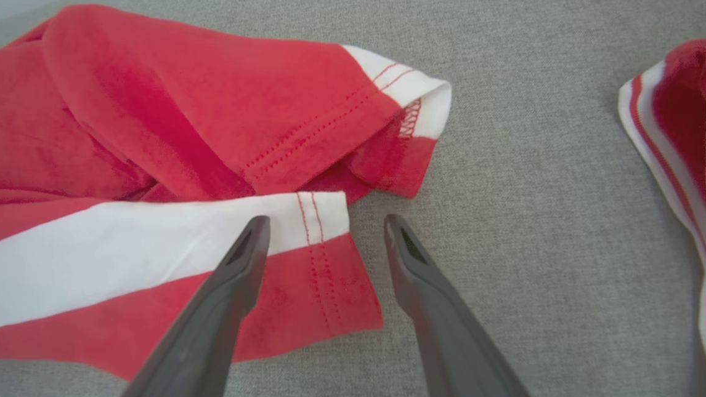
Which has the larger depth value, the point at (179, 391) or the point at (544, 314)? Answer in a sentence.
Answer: The point at (544, 314) is further away.
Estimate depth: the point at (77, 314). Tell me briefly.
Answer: Depth: 11 centimetres.
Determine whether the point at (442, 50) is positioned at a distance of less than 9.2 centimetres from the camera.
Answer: No.
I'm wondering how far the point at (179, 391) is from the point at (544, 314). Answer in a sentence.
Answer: I get 13 centimetres.
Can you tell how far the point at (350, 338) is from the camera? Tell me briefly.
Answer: 13 centimetres.
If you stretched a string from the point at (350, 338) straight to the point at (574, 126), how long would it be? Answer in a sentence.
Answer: I'd say 14 centimetres.
